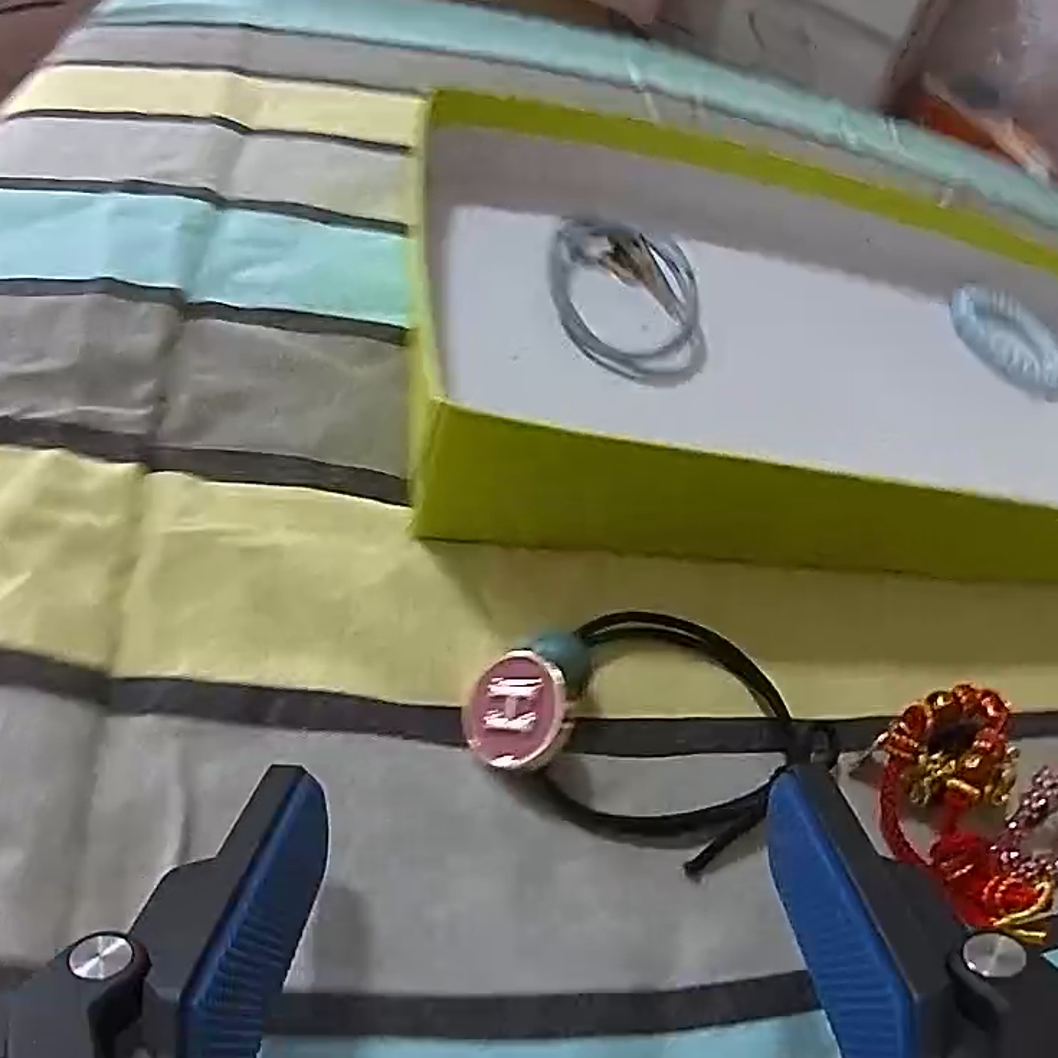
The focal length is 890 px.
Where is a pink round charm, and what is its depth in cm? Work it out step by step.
Pixel: (517, 708)
Opposite edges: (516, 649), (516, 770)
Apparent span = 770 - 649 = 121 px
Real span ≈ 2.1 cm
Depth = focal length × real span / apparent span = 890 × 2.1 / 121 = 15.4 cm
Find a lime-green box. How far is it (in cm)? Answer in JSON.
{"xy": [533, 461], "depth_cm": 15.9}
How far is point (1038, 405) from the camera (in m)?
0.284
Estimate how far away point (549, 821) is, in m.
0.146
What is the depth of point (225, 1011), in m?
0.073
